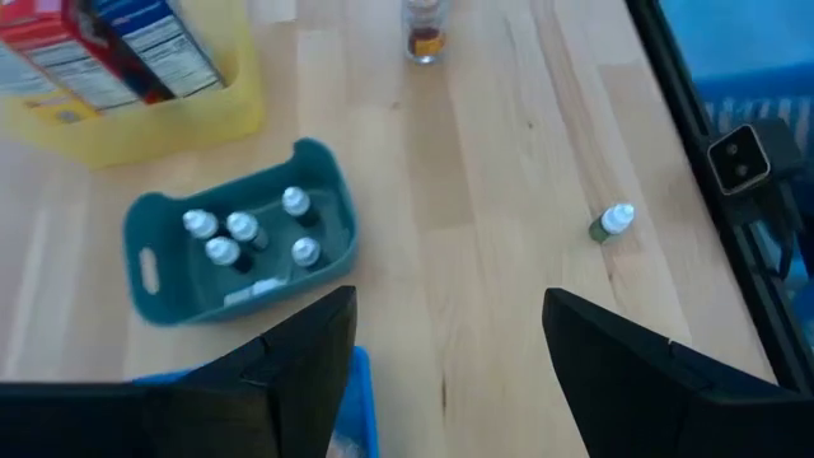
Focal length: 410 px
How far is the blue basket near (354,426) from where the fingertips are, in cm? 21.7 cm.
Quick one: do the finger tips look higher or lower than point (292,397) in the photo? Higher.
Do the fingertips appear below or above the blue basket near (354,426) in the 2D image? Above.
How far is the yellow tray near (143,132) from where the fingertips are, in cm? 33.7 cm.
